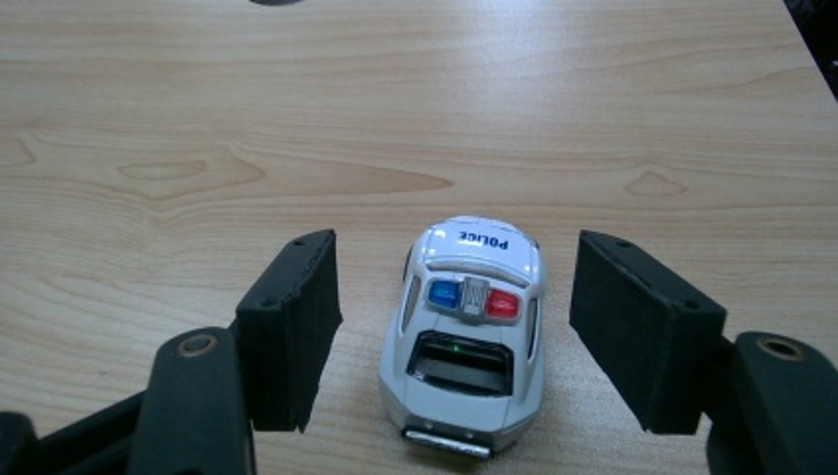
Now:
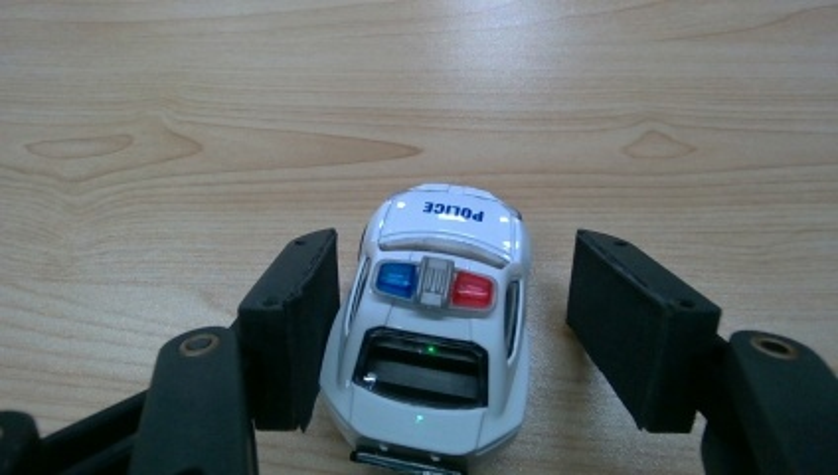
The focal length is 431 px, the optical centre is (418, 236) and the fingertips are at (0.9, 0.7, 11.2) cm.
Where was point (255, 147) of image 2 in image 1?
[311, 175]
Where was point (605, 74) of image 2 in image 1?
[611, 121]
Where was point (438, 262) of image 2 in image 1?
[477, 281]
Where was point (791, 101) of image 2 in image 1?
[771, 150]
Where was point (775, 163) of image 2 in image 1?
[755, 203]
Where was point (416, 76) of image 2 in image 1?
[448, 118]
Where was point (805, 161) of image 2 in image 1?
[780, 202]
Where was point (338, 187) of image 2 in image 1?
[383, 212]
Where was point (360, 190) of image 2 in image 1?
[401, 216]
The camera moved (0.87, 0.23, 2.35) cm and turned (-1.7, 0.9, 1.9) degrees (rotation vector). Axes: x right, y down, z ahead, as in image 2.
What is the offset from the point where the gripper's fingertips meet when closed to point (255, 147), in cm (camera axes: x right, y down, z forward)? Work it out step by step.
Match in image 1: (311, 175)
Lens distortion: small
Corrected for the turn = (311, 175) rotated by (1.7, -0.9, -1.9) degrees = (301, 165)
Shift in x = 301 − 255 = 46 px
Pixels from centre = 301 − 418 = -117 px
Depth = (focal length × move right − pixels from centre × move ahead) ÷ shift = (431 × 0.87 − (-117) × 2.35) ÷ 46 = (374.97 − (-274.95)) ÷ 46 = 649.92 ÷ 46 = 14.1 cm
Right of the camera = (x − centre x) × depth ÷ focal length = (255 − 418) × 14.1 ÷ 431 = -5.3 cm
Down from the camera = (y − centre y) × depth ÷ focal length = (147 − 236) × 14.1 ÷ 431 = -2.9 cm
Offset = (right, down, depth) − fingertips = (-5.3, -2.9, 14.1) − (0.9, 0.7, 11.2) = (-6.2, -3.6, 2.9) cm
Between the fingers? no
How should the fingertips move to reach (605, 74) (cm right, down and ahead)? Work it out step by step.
Match in image 1: (611, 121)
Lens distortion: small
Corrected for the turn = (611, 121) rotated by (1.7, -0.9, -1.9) degrees = (600, 102)
Shift in y = 102 − 74 = 28 px
Pixels from centre = 102 − 236 = -134 px
Depth = (focal length × move down − pixels from centre × move ahead) ÷ shift = (431 × 0.23 − (-134) × 2.35) ÷ 28 = (99.13 − (-314.9)) ÷ 28 = 414.03 ÷ 28 = 14.8 cm
Right of the camera = (x − centre x) × depth ÷ focal length = (605 − 418) × 14.8 ÷ 431 = 6.4 cm
Down from the camera = (y − centre y) × depth ÷ focal length = (74 − 236) × 14.8 ÷ 431 = -5.6 cm
Offset = (right, down, depth) − fingertips = (6.4, -5.6, 14.8) − (0.9, 0.7, 11.2) = (5.5, -6.3, 3.6) cm
Between the fingers? no
